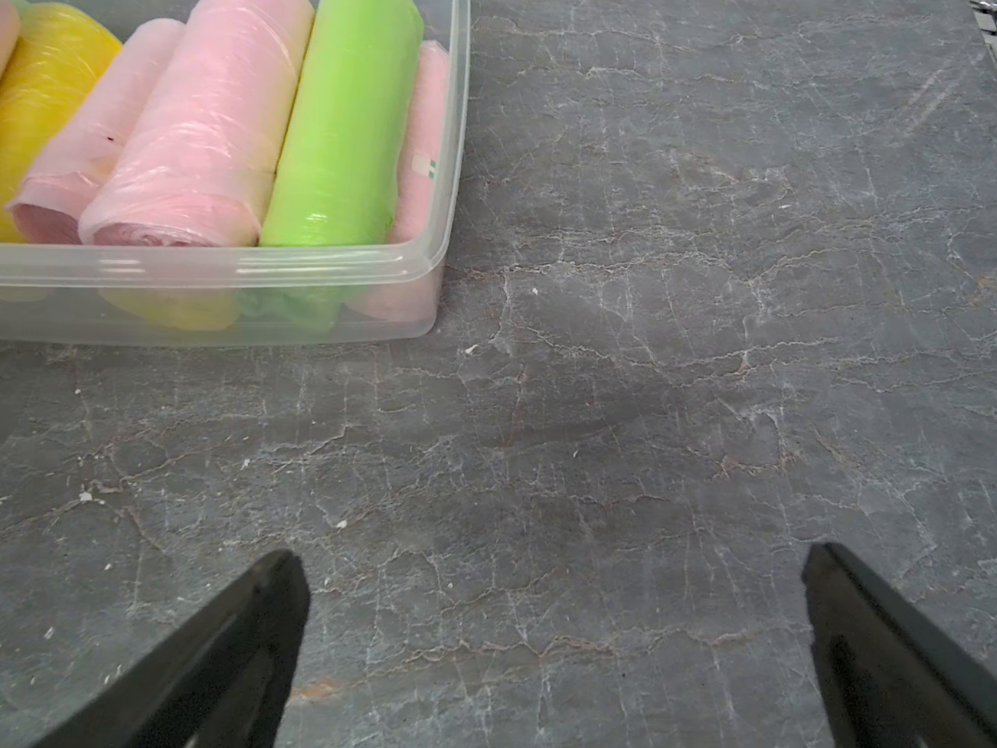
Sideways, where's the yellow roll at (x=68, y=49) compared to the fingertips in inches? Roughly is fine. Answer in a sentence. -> To be in line with the yellow roll at (x=68, y=49), the fingertips should slide 10 in left.
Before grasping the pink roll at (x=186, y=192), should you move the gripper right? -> No
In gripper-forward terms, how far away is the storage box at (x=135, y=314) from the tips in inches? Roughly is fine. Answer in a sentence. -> The axial distance from the jaws to the storage box at (x=135, y=314) is 5 in.
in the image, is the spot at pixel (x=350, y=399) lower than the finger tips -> No.
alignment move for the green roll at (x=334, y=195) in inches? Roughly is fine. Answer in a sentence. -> The gripper is lined up with the green roll at (x=334, y=195) once it moves 3 in left and 1 in up.
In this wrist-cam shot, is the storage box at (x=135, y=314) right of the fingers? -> No
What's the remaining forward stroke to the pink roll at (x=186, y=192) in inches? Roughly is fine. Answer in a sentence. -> The fingertips would draw even with the pink roll at (x=186, y=192) after a forward move of 5 in.
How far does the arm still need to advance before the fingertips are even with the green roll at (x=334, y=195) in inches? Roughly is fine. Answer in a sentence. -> Depth-wise, along the approach, the green roll at (x=334, y=195) lies in front of the fingers by 5 in.
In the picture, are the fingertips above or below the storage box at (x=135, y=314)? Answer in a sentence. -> The fingertips appear below the storage box at (x=135, y=314) in the picture.
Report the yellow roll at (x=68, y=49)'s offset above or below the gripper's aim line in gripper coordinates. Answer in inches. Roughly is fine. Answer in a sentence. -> For the arm to point straight at the yellow roll at (x=68, y=49), its up/down shift in the gripper's own frame is 3 in up.
